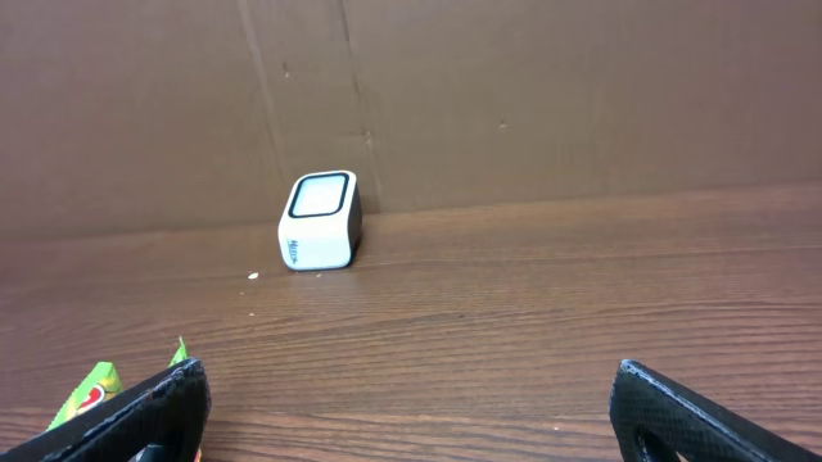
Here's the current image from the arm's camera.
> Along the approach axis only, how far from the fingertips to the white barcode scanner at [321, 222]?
approx. 38.7 centimetres
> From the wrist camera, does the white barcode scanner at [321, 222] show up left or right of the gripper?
left
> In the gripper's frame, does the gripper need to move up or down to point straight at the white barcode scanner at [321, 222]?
down
